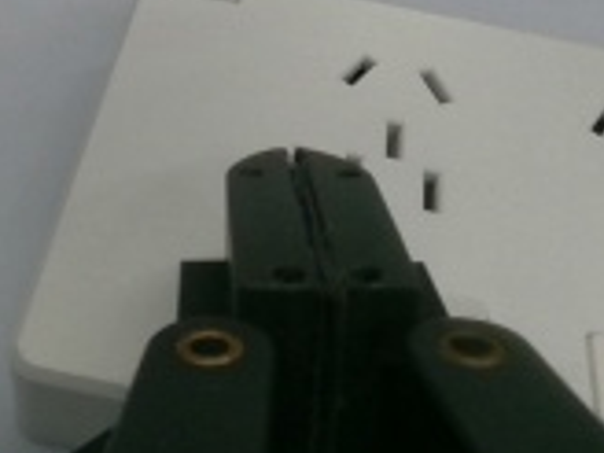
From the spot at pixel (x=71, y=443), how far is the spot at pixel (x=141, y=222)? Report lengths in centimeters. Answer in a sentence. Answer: The distance from the spot at pixel (x=71, y=443) to the spot at pixel (x=141, y=222) is 3.2 centimeters.
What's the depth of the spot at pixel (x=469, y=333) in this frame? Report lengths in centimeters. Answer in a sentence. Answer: The z-distance from the camera to the spot at pixel (x=469, y=333) is 7.8 centimeters.
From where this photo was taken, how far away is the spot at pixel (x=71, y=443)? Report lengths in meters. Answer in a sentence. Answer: From the lens, the spot at pixel (x=71, y=443) is about 0.101 meters away.
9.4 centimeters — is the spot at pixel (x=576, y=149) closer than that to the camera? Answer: Nope
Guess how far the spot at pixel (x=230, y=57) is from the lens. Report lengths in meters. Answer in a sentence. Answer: In this image, the depth of the spot at pixel (x=230, y=57) is roughly 0.138 meters.
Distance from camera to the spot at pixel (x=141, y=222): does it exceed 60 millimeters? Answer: Yep
